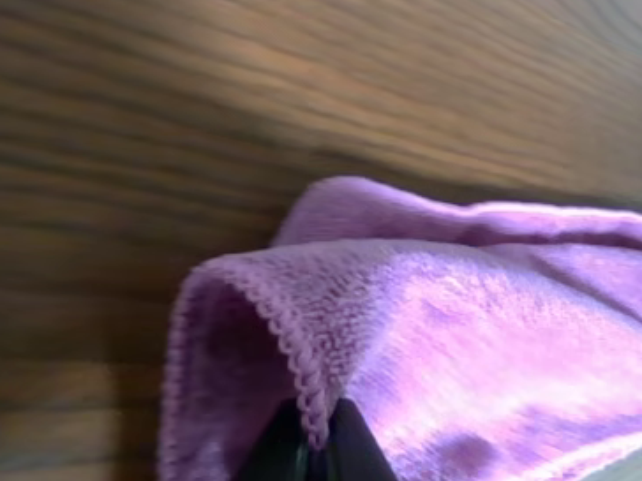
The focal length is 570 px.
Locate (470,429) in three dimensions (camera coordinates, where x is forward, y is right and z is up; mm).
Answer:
(171, 44, -56)

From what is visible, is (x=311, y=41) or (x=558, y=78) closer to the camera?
(x=311, y=41)

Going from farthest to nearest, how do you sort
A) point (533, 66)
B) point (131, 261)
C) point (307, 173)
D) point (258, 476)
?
point (533, 66), point (307, 173), point (131, 261), point (258, 476)

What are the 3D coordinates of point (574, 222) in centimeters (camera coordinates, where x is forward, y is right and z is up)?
(23.2, 10.2, 0.7)

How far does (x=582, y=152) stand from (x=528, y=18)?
0.068 m

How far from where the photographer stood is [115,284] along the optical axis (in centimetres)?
11.6

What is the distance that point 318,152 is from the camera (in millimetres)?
152

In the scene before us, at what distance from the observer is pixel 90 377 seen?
0.112m

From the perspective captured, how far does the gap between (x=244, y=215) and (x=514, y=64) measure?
13.9cm

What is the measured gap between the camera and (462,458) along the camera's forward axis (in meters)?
0.167

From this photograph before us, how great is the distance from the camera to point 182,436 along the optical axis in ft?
0.385

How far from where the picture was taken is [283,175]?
144mm

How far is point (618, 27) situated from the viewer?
289mm

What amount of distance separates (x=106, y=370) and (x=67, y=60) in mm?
62

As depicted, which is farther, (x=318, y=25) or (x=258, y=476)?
(x=318, y=25)

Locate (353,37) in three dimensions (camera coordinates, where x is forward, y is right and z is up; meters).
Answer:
(0.162, 0.009, 0.058)

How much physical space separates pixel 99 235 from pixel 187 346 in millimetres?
28

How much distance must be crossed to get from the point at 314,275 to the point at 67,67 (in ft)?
0.207

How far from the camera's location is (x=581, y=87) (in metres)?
0.258

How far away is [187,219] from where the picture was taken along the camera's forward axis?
4.99 inches

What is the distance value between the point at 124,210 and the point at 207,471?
0.057 m

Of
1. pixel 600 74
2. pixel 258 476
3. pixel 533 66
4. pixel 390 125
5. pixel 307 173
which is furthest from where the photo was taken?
pixel 600 74
